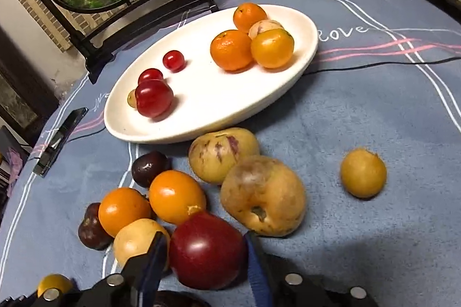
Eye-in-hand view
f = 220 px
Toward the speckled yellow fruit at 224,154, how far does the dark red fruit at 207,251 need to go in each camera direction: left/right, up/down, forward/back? right by 1.0 cm, up by 4.6 cm, forward by 2.7 cm
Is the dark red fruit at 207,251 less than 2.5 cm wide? no
